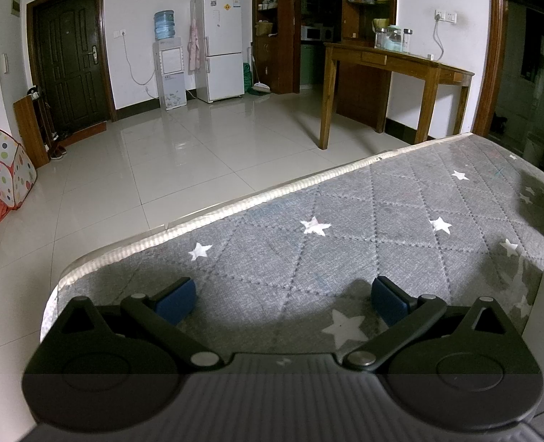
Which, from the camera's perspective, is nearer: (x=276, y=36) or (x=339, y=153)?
(x=339, y=153)

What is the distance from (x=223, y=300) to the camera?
0.492 ft

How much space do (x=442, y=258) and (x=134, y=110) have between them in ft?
11.751

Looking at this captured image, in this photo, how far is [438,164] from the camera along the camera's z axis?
28.6 centimetres

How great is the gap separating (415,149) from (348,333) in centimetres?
28.9

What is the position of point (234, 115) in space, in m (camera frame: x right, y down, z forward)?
(-0.393, -1.072, 2.587)

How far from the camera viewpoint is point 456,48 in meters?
1.289

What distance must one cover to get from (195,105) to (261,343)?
133.77 inches

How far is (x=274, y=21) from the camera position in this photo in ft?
9.670

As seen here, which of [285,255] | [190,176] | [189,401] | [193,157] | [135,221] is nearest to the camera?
[189,401]

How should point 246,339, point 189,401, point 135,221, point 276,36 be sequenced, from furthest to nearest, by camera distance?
point 276,36, point 135,221, point 246,339, point 189,401

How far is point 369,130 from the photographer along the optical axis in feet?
7.459

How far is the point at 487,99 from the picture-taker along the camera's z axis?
50.30 inches

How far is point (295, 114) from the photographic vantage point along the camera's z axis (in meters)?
2.587

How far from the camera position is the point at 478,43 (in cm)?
112.6

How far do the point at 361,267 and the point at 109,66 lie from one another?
352.4cm

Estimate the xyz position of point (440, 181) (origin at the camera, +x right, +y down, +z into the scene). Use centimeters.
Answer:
(18.7, -4.4, 25.3)

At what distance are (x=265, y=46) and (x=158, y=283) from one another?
12.587ft

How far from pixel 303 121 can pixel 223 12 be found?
1.730m

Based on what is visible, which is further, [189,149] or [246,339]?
[189,149]

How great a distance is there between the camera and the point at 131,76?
2618 millimetres

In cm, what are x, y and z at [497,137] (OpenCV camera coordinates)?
(285.3, -105.9, 238.2)

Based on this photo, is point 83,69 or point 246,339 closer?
point 246,339
